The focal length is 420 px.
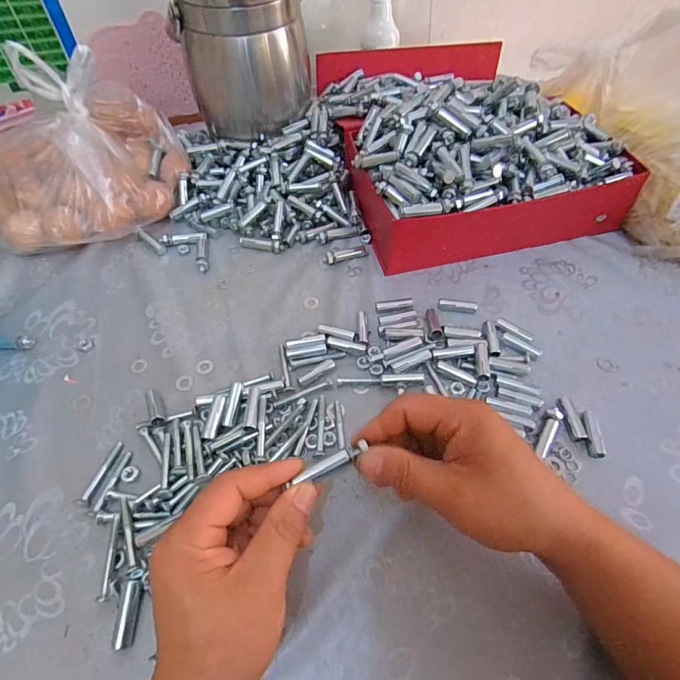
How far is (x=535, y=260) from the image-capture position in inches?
19.36

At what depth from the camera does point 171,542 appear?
216 mm

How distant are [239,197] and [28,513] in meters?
0.40

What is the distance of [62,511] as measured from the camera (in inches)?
13.10

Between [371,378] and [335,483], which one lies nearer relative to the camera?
[335,483]

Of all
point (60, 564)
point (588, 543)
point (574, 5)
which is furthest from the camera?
point (574, 5)

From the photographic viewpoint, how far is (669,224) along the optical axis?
1.516 feet

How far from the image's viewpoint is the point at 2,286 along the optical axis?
1.562 ft

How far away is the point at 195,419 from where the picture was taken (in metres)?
0.37

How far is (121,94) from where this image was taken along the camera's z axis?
52.8 cm

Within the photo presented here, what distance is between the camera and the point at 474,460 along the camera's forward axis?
9.62 inches

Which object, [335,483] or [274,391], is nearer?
[335,483]

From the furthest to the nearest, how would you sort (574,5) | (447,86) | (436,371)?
(574,5) → (447,86) → (436,371)

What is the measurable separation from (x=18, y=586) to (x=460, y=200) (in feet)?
1.61

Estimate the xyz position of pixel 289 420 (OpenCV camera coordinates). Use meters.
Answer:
(-0.044, 0.069, 0.361)

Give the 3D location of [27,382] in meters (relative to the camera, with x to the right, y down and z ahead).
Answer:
(-0.300, 0.041, 0.405)

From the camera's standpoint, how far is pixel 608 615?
0.24 meters

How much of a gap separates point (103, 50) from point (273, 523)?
0.70m

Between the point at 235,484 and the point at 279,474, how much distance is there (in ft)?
0.09

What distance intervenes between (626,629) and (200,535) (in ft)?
0.81

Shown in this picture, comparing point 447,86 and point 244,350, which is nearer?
point 244,350

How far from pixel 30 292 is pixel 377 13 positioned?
603 mm

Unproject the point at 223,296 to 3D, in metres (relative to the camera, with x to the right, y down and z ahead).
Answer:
(-0.128, -0.048, 0.465)
